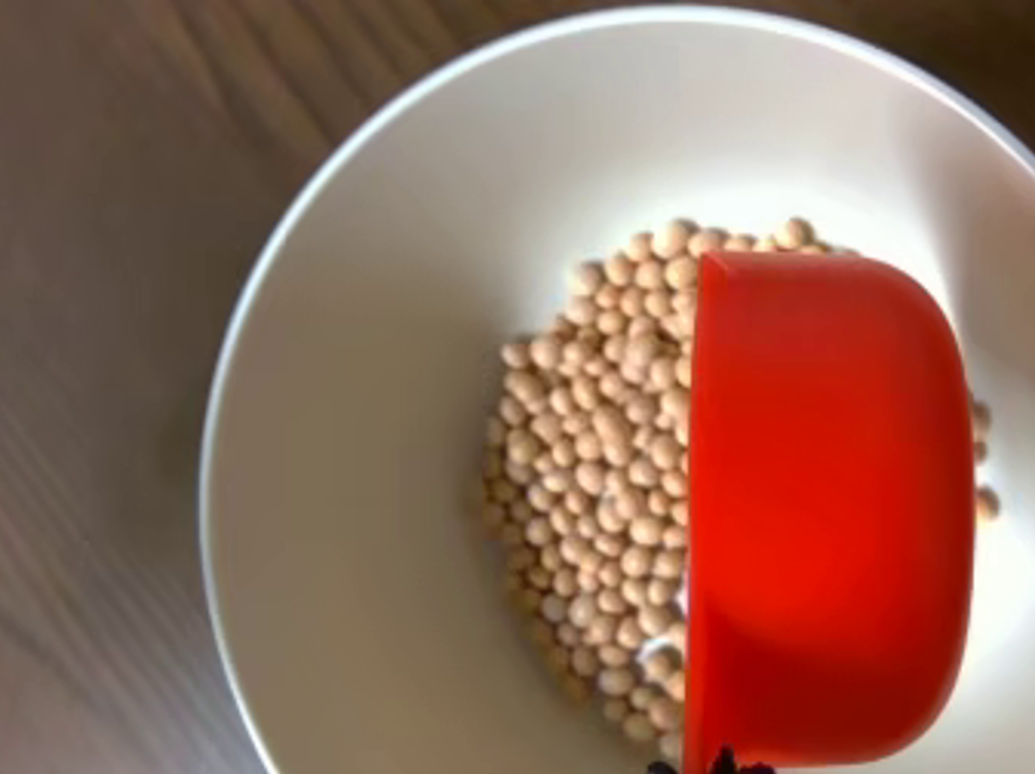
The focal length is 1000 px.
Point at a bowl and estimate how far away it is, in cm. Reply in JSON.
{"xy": [634, 118], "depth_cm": 17.5}
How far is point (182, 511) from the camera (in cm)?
31.6
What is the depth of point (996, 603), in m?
0.200
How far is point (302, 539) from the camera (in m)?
0.199
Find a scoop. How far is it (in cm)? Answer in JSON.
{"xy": [833, 413], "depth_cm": 9.8}
